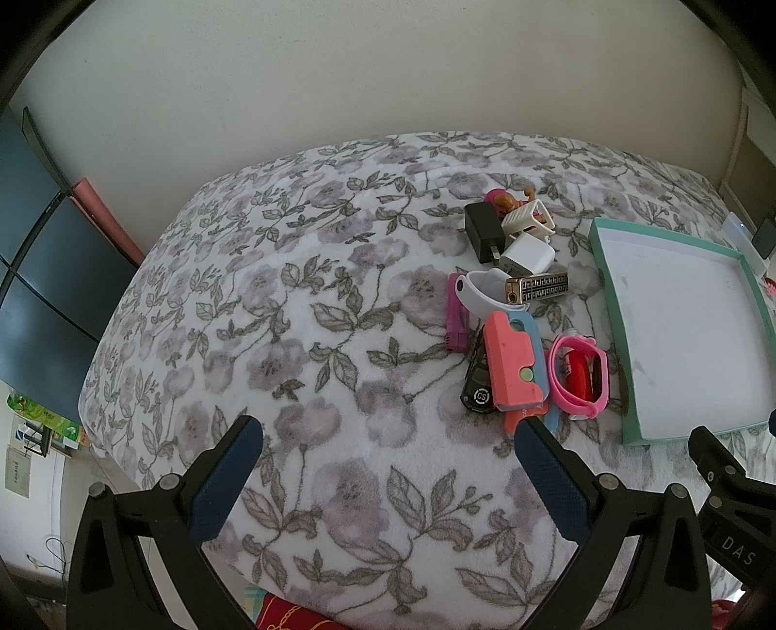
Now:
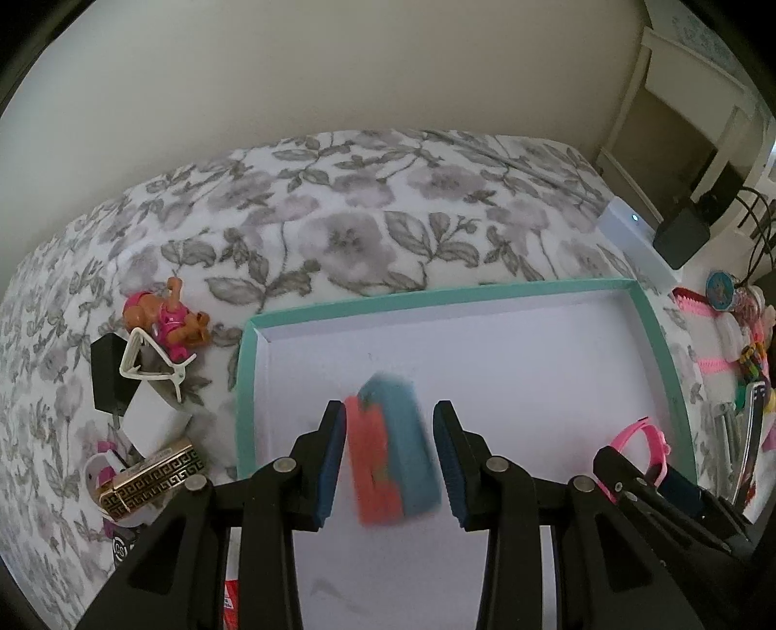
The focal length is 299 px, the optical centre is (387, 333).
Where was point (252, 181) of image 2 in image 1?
[533, 155]
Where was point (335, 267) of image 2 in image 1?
[611, 214]
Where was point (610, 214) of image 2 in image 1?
[729, 221]
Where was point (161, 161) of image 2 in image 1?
[426, 122]
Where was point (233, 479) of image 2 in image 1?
[583, 300]
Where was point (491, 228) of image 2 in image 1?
[675, 215]
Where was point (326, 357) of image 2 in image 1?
[622, 251]
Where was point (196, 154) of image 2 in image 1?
[460, 125]
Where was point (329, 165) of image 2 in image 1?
[580, 159]
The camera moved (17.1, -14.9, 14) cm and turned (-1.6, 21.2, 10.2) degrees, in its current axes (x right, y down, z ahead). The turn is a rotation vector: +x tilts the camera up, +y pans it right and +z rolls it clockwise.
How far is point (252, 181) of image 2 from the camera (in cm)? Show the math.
Same point in image 1: (533, 155)
Lens distortion: too large to triangulate
Depth: about 26.1 cm
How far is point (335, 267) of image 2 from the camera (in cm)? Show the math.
Same point in image 1: (611, 214)
Lens distortion: too large to triangulate
Depth: about 20.8 cm
